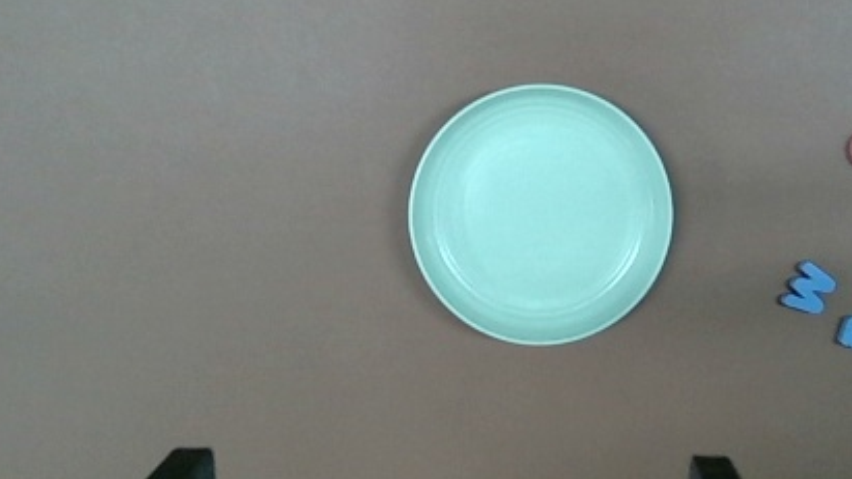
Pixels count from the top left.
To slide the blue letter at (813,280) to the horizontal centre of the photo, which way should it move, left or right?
Left
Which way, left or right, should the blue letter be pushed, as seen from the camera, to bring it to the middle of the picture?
Left
